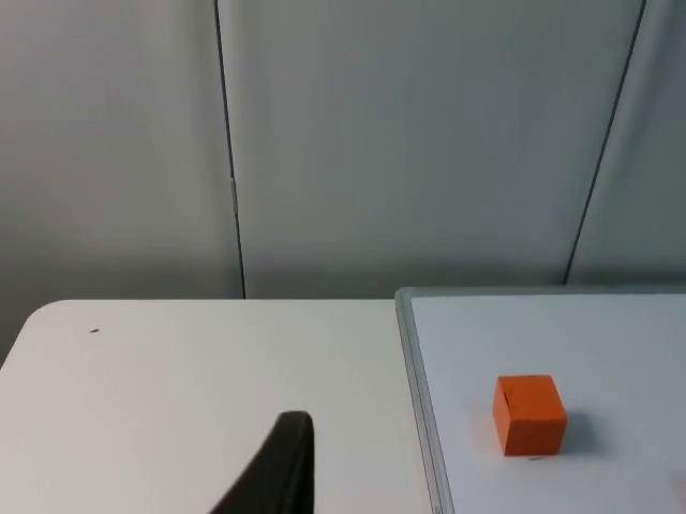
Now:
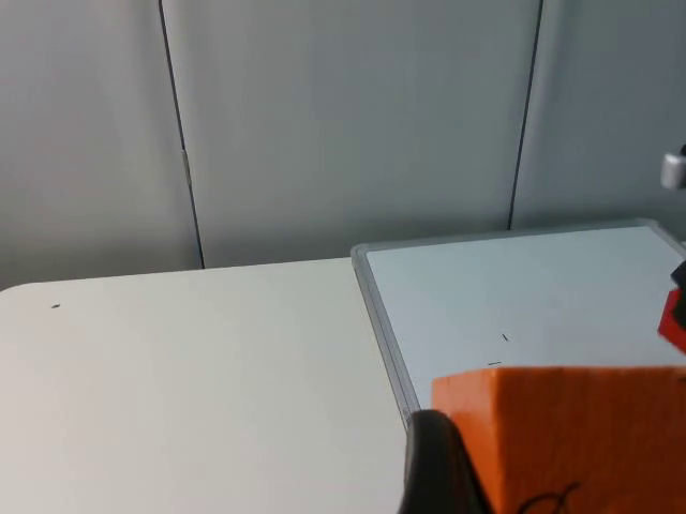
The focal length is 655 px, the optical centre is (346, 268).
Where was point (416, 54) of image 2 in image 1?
[485, 103]
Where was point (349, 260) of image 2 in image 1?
[393, 304]
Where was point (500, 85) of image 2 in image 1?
[572, 140]
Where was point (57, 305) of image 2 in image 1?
[96, 330]
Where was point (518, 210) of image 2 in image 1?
[576, 264]
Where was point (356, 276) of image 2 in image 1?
[398, 324]
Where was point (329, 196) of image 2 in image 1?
[377, 235]
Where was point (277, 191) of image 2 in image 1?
[323, 225]
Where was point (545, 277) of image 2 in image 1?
[598, 350]
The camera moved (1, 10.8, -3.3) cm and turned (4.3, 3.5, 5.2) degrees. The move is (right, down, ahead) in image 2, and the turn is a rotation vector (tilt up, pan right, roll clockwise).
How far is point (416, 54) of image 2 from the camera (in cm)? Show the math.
Same point in image 1: (485, 103)
Lens distortion: small
Without the rotation = (485, 103) rotated by (-4.3, -3.5, -5.2) degrees = (429, 146)
Shift in y = 146 - 54 = 92 px
Pixels from centre = 146 - 268 = -122 px
Depth = (focal length * move down - pixels from centre * move ahead) / shift = (655 * 10.8 - (-122) * (-3.3)) / 92 = (7074 - 402.6) / 92 = 6671.4 / 92 = 72.5 cm
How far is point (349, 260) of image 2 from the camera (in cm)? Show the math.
Same point in image 1: (393, 304)
Lens distortion: small
Without the rotation = (393, 304) rotated by (-4.3, -3.5, -5.2) degrees = (358, 351)
Shift in y = 351 - 260 = 91 px
Pixels from centre = 351 - 268 = 83 px
Depth = (focal length * move down - pixels from centre * move ahead) / shift = (655 * 10.8 - 83 * (-3.3)) / 91 = (7074 - (-273.9)) / 91 = 7347.9 / 91 = 80.7 cm
